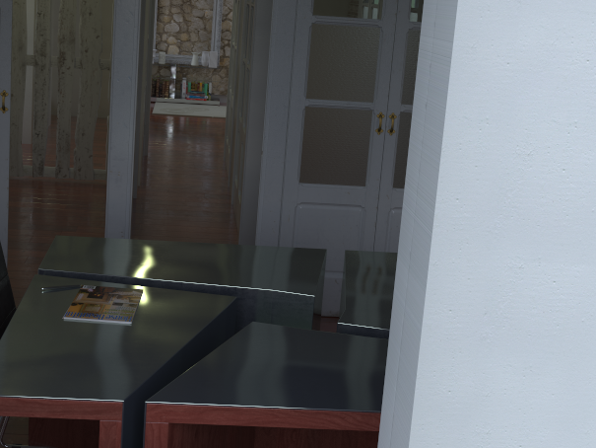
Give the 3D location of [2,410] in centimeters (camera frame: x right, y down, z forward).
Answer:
(-77, 49, 228)

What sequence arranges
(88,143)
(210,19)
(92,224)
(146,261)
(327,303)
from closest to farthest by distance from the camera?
(146,261)
(327,303)
(92,224)
(88,143)
(210,19)

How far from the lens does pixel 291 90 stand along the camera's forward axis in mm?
4517

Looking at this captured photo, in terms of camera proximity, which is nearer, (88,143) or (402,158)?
(402,158)

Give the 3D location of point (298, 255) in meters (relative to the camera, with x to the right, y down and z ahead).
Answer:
(0.00, 0.13, 3.67)

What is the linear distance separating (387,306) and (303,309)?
302mm

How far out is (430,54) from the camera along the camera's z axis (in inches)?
60.8

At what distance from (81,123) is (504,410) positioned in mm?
5959

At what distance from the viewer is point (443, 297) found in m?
1.76

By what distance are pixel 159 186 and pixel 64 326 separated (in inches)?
188

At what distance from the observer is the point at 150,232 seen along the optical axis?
610 centimetres

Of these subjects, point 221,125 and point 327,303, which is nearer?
point 327,303

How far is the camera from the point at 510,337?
5.89 ft

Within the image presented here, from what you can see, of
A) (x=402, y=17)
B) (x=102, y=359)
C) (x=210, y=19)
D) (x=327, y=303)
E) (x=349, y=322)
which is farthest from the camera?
(x=210, y=19)

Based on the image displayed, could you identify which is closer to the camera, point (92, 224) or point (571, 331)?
point (571, 331)

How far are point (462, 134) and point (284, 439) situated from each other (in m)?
1.59

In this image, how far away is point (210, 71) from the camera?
501 inches

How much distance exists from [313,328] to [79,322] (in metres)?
0.96

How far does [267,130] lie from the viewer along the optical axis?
4.54m

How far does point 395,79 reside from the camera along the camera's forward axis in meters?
4.54

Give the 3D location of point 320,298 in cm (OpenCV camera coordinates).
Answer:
(9, 30, 367)

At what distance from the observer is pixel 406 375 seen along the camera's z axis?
1.63 metres

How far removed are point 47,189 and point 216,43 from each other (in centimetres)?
607
